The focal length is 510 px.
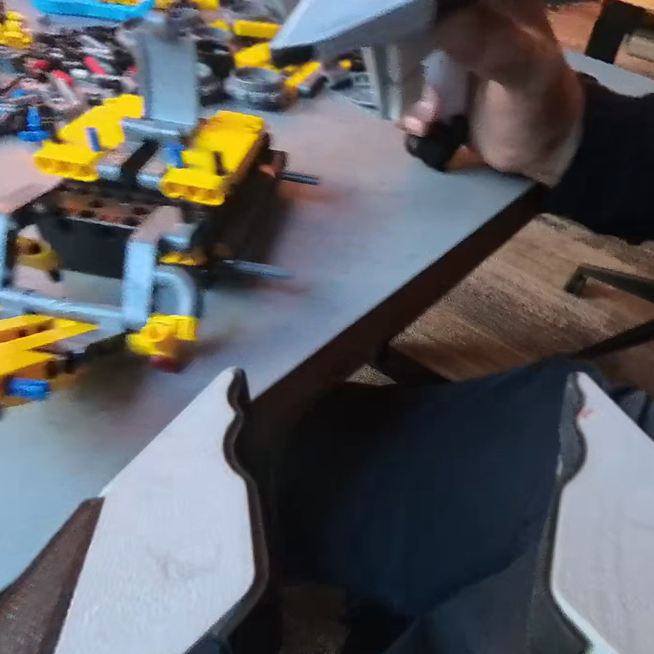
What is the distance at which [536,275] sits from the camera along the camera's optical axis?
1446 mm

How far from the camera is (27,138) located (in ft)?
1.031

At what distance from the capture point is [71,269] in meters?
0.232

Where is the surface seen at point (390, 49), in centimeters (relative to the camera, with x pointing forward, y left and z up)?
(22.0, -2.8, 10.4)

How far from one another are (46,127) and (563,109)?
0.279 meters

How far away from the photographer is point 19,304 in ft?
0.633

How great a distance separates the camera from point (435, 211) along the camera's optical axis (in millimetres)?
290

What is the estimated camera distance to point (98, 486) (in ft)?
0.511

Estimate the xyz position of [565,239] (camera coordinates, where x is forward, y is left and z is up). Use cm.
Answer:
(161.7, -77.7, 26.8)

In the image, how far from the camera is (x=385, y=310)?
233 millimetres

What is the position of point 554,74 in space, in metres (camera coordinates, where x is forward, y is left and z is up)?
(0.275, -0.120, 0.126)

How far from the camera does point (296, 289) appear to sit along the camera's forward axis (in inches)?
9.12

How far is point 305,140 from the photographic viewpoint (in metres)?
0.345
